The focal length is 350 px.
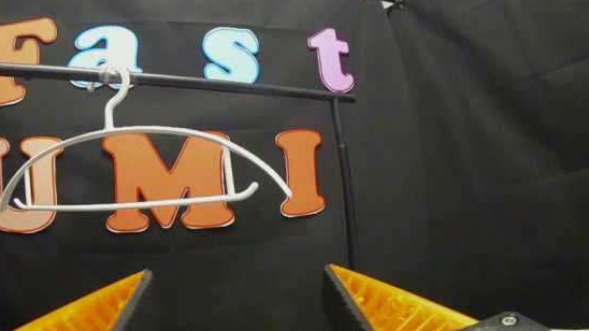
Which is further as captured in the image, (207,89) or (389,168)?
(389,168)

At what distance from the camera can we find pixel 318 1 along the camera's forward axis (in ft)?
4.25

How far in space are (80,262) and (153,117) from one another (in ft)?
1.84

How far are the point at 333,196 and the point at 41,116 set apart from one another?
3.307 feet

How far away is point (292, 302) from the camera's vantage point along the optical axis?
3.638 feet

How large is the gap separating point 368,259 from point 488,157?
0.64 meters

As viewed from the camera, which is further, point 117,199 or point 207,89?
point 117,199

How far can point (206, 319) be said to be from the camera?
0.97m

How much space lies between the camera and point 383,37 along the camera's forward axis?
4.746 feet

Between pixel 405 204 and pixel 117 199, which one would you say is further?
pixel 405 204

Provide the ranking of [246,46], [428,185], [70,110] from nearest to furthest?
1. [70,110]
2. [246,46]
3. [428,185]

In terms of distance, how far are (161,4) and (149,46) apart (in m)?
0.19

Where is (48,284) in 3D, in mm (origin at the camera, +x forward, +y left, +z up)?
(776, 691, -441)

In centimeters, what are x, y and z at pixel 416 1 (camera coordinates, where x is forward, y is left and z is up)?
(138.4, -61.5, 83.4)

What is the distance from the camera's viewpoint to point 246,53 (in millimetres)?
1125

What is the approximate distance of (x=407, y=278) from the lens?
4.562ft

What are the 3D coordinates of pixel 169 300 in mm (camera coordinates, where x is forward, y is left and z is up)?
(922, 352, -478)

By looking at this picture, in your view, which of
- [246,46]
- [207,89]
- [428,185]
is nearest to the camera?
[207,89]

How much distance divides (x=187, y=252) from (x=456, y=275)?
1.09 meters

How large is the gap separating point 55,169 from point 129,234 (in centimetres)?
31.0

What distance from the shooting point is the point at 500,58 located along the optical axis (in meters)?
1.11

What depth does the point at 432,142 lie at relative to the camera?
141.3 cm

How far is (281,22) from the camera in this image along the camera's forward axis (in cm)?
120.4
